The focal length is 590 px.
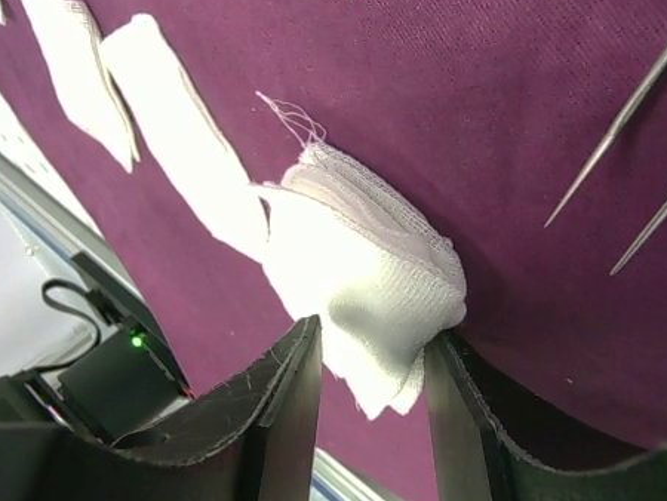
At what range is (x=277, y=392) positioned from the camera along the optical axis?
0.094 meters

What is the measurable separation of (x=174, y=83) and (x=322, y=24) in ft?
0.217

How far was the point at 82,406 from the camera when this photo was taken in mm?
369

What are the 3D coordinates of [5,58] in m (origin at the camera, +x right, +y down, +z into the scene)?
(-0.141, -0.083, 0.262)

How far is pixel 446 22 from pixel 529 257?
0.043 meters

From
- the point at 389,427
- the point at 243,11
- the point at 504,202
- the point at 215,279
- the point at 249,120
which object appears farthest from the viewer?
the point at 215,279

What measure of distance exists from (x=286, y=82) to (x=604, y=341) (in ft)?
0.269

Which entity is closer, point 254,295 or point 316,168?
point 316,168

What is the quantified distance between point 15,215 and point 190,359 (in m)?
0.285

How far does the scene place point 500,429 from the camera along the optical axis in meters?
0.076

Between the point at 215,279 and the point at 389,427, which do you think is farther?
the point at 215,279

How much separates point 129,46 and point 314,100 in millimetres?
73

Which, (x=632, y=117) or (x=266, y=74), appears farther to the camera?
(x=266, y=74)

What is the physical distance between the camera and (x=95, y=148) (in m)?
0.253

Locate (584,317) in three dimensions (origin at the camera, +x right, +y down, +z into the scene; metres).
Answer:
(0.046, 0.012, 0.103)

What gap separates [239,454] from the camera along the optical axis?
6.8 centimetres

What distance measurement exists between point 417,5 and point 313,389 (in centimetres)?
7.9

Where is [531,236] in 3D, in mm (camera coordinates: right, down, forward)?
(35, -2, 100)

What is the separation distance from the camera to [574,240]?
93mm

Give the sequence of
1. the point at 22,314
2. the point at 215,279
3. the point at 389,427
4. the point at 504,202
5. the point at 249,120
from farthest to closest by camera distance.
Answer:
the point at 22,314, the point at 215,279, the point at 389,427, the point at 249,120, the point at 504,202

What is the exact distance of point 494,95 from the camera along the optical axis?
0.087 meters

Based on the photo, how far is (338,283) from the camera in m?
0.132

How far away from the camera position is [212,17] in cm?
13.1
